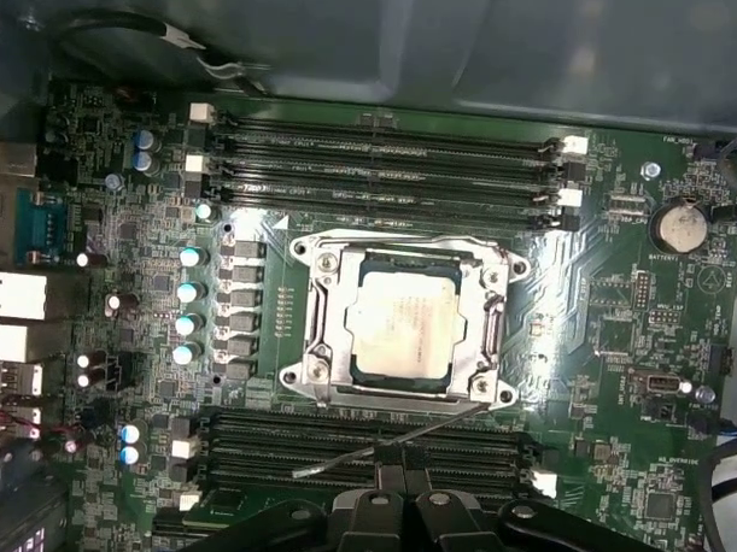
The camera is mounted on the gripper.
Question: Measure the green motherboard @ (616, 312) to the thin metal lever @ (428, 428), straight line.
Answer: around 9.8 centimeters

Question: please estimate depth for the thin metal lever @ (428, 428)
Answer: around 20.9 centimeters

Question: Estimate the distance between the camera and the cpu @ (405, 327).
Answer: around 20.1 centimeters

